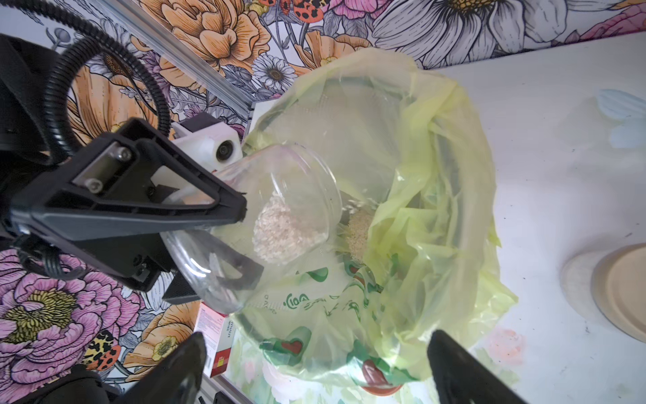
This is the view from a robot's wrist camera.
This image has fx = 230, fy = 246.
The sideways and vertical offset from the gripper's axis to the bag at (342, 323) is 1.7 centimeters to the right and 5.5 centimeters down.
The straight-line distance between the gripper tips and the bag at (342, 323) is 7.7 centimeters.
